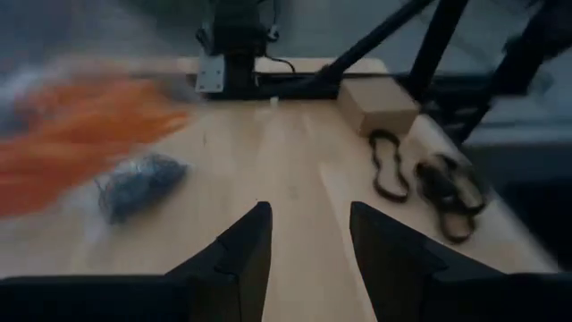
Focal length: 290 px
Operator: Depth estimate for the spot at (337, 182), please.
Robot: approx. 0.418 meters
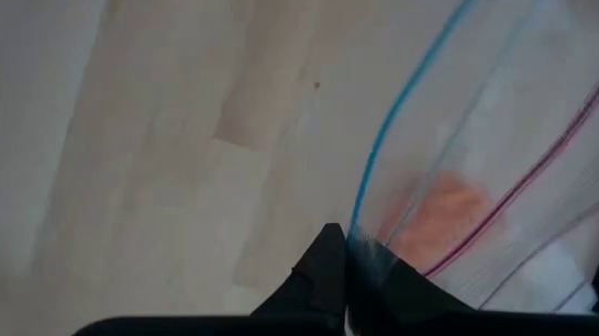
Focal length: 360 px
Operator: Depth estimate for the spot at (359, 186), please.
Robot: approx. 0.275 meters
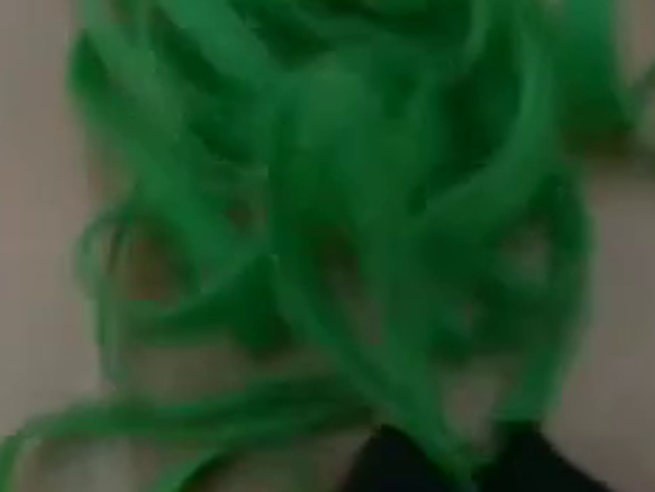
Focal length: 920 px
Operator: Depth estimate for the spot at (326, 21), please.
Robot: approx. 0.109 meters
